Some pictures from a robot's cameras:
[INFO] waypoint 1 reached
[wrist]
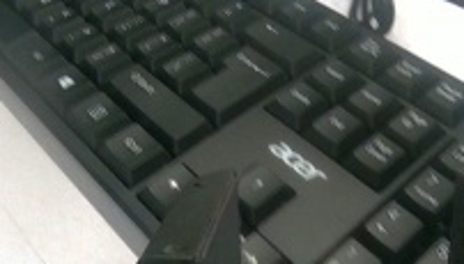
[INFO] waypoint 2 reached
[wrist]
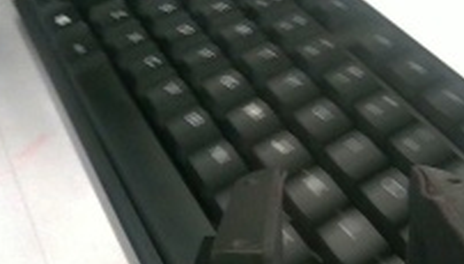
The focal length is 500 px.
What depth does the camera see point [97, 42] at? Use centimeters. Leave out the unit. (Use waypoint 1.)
22.4
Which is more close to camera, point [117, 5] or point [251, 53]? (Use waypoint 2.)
point [251, 53]
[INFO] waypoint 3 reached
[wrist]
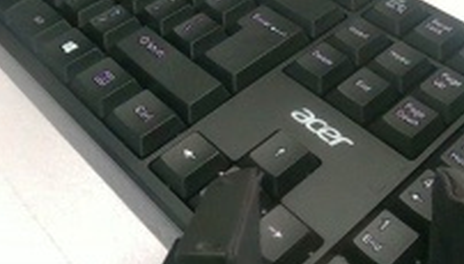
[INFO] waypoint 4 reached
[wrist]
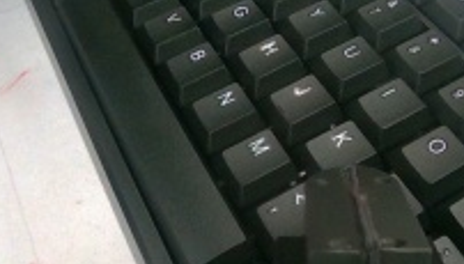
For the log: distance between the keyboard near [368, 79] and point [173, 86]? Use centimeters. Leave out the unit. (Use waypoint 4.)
5.5
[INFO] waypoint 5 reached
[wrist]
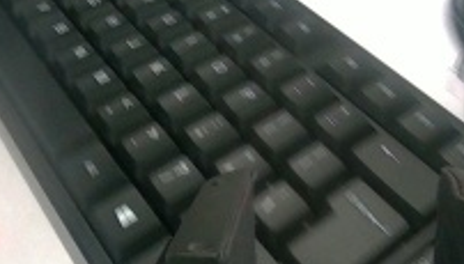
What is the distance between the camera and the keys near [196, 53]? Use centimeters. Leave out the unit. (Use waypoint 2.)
20.0
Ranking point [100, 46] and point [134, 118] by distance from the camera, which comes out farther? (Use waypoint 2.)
point [100, 46]
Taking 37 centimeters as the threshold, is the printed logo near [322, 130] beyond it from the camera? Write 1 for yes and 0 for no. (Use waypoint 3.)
0
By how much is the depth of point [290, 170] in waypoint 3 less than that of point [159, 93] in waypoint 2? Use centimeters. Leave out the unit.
4.5
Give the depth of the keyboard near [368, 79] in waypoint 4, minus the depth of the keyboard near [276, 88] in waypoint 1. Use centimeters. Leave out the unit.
-6.2
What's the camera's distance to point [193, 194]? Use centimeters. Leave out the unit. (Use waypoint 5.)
15.9
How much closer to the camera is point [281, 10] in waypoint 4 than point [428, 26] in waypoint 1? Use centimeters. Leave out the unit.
9.1
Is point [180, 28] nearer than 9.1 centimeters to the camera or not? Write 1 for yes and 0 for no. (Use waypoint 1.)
0
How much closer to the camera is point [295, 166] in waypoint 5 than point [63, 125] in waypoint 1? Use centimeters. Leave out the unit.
3.9
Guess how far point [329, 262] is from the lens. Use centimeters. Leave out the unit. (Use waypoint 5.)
13.6
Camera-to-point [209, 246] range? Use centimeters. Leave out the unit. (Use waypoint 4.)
11.5
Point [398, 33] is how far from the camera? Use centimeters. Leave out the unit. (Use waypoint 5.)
23.5
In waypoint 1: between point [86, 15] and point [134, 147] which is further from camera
point [86, 15]
